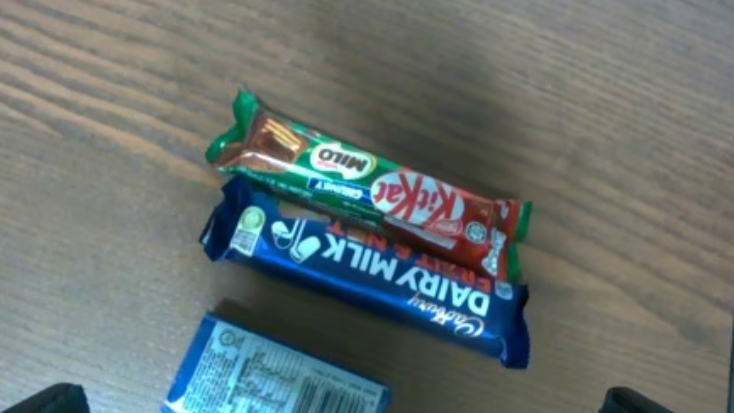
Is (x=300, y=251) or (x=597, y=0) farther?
(x=597, y=0)

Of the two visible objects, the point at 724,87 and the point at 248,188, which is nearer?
the point at 248,188

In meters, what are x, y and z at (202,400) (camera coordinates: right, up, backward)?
(-0.059, -0.069, -0.190)

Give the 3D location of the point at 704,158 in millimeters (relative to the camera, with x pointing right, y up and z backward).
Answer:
(177, 25, -298)

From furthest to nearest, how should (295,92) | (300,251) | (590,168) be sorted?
(590,168) > (295,92) > (300,251)

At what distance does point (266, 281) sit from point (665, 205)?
202mm

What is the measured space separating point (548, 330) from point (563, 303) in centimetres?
1.5

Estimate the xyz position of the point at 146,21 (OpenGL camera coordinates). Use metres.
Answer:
(-0.102, 0.086, -0.250)

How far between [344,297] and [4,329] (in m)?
0.133

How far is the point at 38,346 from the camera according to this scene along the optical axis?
8.01 inches

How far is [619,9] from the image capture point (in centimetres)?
31.4

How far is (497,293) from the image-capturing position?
0.233 metres

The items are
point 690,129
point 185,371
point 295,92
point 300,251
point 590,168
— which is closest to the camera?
point 185,371

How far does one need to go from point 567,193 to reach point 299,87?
13.9 centimetres

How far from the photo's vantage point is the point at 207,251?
0.696 feet

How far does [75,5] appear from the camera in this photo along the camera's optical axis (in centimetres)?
24.5

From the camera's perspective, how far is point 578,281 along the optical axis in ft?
0.857

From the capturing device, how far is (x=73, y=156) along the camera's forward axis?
22.6 cm

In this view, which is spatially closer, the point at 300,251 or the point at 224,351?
the point at 224,351

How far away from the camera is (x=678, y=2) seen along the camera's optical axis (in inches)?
12.80

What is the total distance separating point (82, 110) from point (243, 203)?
3.32 inches

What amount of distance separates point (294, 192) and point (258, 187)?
15 millimetres

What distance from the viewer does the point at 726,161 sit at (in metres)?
0.300
